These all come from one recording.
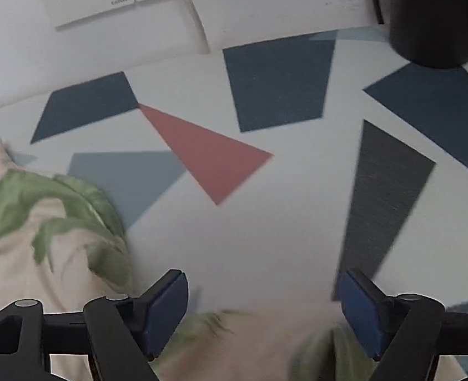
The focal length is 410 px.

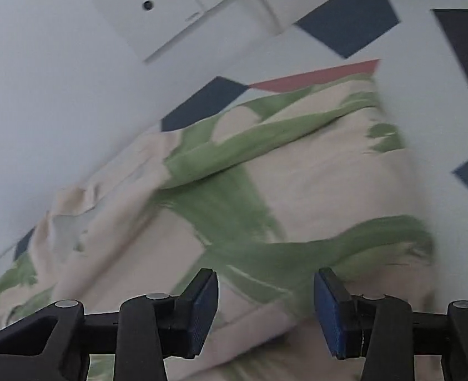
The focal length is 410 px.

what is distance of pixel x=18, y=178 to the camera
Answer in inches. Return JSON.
{"estimate_in": 18.7}
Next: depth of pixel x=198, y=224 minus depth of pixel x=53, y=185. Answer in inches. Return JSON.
{"estimate_in": -7.6}
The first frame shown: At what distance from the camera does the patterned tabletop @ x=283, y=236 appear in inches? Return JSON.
{"estimate_in": 9.4}
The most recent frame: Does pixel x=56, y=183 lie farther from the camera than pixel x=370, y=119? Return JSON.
{"estimate": true}
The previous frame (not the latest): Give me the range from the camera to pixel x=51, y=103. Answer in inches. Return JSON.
{"estimate_in": 14.7}
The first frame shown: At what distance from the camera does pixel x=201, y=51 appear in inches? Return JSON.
{"estimate_in": 14.9}
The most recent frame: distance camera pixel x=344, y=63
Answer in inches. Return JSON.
{"estimate_in": 12.9}
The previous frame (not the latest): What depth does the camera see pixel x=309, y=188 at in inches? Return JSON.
{"estimate_in": 10.1}
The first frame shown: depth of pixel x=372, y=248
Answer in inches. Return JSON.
{"estimate_in": 8.8}
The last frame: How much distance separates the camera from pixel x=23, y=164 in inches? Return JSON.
{"estimate_in": 18.4}
